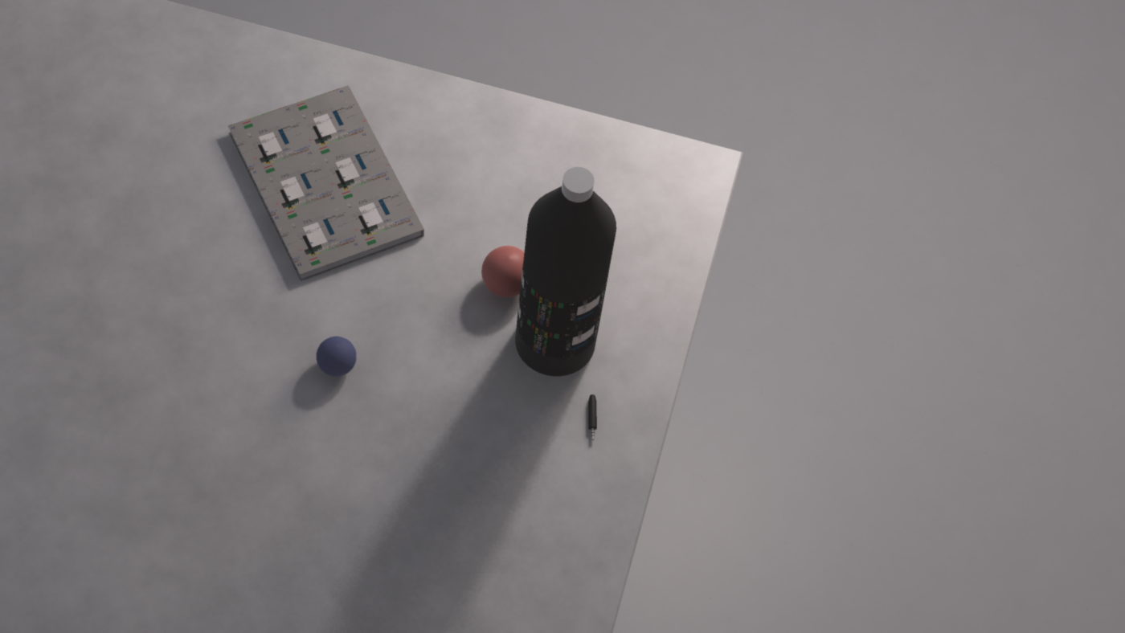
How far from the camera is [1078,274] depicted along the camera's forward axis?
3023mm

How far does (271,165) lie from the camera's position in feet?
6.980

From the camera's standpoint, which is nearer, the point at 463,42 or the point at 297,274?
the point at 297,274

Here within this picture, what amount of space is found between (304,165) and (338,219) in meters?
0.083

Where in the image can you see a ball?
(336, 356)

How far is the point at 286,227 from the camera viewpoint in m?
2.088

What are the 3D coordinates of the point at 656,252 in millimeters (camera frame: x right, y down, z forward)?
(105, -72, 2125)

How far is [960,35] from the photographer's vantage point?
10.675 feet

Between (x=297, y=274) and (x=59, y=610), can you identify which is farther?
(x=297, y=274)

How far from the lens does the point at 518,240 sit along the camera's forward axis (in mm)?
2119

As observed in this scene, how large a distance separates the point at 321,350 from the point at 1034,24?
1764mm

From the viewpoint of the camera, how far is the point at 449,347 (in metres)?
2.044

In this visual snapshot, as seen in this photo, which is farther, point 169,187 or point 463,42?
point 463,42

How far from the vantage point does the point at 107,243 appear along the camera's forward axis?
2077 mm

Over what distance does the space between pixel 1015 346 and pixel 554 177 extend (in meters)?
1.078

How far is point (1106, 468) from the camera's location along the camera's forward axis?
112.19 inches

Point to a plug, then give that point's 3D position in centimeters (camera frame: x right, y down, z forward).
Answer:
(592, 415), at (3.2, 10.5, 200.5)

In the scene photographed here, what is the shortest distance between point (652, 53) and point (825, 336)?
1.955 feet

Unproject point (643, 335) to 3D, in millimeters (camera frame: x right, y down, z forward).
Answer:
(89, 21, 2070)
